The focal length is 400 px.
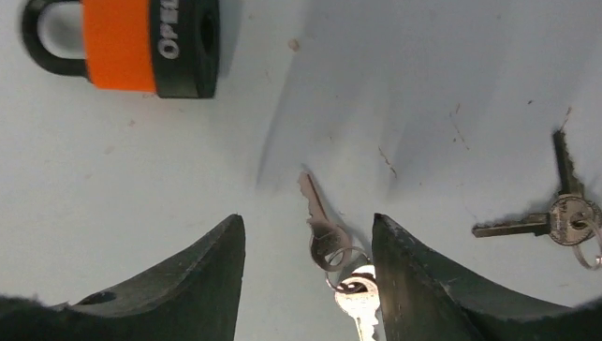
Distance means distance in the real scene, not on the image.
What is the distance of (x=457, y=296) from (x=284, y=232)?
0.10 m

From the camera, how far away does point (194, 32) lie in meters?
0.13

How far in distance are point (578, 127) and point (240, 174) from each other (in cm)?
13.1

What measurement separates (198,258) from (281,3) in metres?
0.10

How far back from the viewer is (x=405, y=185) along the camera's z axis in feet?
0.52

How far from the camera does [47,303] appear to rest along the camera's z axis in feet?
0.59

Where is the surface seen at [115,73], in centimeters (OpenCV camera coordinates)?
(-6.3, -3.3, 13.9)

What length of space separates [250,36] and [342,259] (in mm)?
95

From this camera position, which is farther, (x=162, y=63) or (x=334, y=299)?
(x=334, y=299)

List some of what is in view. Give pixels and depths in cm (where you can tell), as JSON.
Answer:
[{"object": "orange padlock", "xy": [134, 26], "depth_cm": 13.1}, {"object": "ring", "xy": [334, 259]}]

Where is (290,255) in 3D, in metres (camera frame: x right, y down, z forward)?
(-0.004, 0.035, 0.167)

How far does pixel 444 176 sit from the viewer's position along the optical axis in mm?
156

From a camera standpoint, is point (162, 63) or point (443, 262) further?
point (162, 63)

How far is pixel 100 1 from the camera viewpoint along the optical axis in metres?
0.13

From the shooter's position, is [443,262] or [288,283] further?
[288,283]

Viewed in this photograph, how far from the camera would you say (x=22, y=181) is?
170mm

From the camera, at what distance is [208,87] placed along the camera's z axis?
0.468ft

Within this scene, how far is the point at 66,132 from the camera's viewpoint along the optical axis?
164 mm
